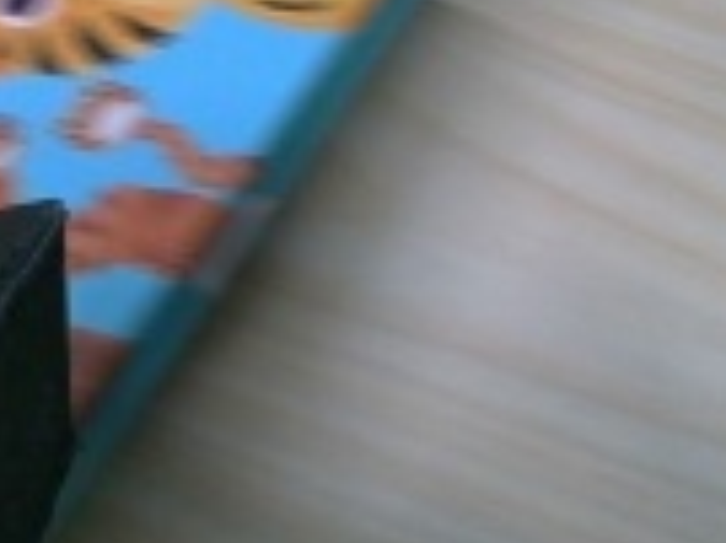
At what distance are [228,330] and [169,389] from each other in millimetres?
11

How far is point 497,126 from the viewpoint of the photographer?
0.530ft

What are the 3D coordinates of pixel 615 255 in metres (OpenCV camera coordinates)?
(0.032, -0.002, 0.151)

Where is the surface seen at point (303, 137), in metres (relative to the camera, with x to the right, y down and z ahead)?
(-0.007, -0.015, 0.131)

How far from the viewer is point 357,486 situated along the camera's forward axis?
137 mm

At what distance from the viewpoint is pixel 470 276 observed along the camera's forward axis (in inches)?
5.90

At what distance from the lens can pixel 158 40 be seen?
13.1cm

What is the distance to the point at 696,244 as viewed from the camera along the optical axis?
151 mm

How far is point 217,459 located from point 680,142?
0.075 metres

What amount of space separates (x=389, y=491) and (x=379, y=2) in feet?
0.187

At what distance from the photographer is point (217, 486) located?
13.7 cm

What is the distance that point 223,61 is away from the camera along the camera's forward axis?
0.425ft

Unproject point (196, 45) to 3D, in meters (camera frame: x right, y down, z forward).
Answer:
(-0.019, -0.026, 0.131)

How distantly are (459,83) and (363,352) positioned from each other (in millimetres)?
44

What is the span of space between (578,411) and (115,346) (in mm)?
60

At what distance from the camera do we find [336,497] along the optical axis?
13.6 cm

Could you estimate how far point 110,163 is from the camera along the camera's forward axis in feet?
0.403
